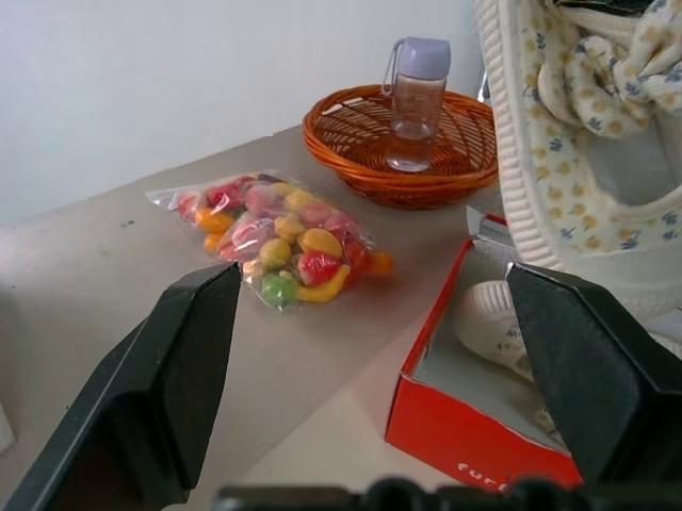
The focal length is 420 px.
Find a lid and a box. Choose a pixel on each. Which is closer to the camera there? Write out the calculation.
Lid: pixel (422, 58), depth ≈ 42.8 cm
Box: pixel (463, 410), depth ≈ 20.6 cm
Depths: 20.6 < 42.8
Answer: box
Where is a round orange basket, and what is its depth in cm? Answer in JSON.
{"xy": [346, 128], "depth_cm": 54.1}
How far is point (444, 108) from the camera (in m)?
0.544
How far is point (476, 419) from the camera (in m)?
0.204
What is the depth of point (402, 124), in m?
0.469
